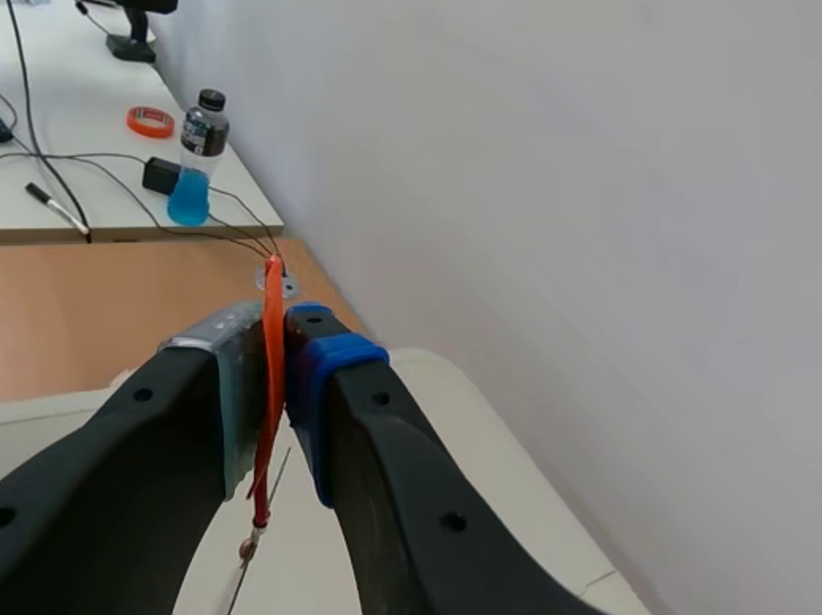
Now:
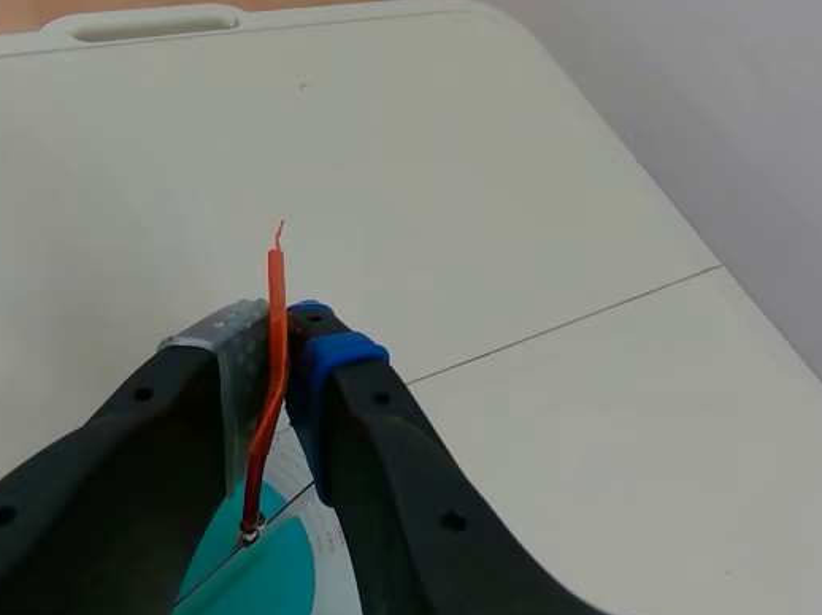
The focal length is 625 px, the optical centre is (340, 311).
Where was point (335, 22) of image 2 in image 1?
hidden
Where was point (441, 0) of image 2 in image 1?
[401, 350]
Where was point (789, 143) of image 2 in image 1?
[655, 462]
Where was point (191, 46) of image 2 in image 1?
hidden
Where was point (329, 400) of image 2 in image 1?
on the gripper
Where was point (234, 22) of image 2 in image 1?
hidden
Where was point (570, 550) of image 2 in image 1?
out of view
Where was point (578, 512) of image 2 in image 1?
out of view
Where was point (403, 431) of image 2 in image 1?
on the gripper
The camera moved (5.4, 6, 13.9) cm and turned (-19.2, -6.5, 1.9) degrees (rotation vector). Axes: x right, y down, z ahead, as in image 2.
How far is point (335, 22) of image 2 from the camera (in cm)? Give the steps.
In image 1: hidden, so can't triangulate
Depth by eye ≈ 42.3 cm
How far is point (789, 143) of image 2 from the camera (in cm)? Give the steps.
In image 1: (655, 462)
Lens distortion: too large to triangulate
Depth by eye ≈ 45.8 cm
